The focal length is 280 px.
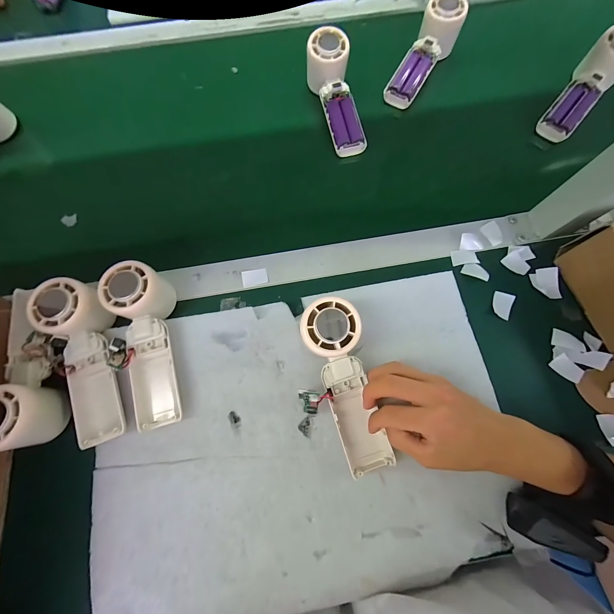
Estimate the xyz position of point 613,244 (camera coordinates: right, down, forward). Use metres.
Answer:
(0.298, -0.061, 0.272)

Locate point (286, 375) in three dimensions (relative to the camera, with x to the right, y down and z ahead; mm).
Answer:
(-21, 74, 299)

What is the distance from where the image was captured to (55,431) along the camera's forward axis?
0.926 ft

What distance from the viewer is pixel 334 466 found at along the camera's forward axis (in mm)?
274

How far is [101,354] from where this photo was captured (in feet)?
0.958

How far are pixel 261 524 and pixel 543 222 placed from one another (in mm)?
448

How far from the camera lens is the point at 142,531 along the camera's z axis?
0.845ft

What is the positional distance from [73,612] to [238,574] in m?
0.187

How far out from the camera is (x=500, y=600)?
204 mm

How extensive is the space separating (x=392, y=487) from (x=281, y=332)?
185 mm

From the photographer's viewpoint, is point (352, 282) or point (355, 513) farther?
point (352, 282)

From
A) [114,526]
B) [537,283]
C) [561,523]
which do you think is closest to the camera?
[561,523]

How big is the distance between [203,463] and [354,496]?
0.149 m

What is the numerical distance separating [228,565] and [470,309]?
1.136 ft

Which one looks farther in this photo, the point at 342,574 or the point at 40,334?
the point at 40,334

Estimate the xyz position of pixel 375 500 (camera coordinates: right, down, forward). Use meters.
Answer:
(0.064, 0.183, 0.265)

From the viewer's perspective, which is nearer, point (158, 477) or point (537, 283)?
point (158, 477)

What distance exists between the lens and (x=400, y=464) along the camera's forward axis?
27.2cm

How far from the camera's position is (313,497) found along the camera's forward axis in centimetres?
26.6

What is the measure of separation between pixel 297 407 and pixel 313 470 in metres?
0.060

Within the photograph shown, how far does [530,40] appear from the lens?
447 millimetres

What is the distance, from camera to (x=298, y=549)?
0.254 metres

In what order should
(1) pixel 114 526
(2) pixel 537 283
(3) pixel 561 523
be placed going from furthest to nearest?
1. (2) pixel 537 283
2. (1) pixel 114 526
3. (3) pixel 561 523
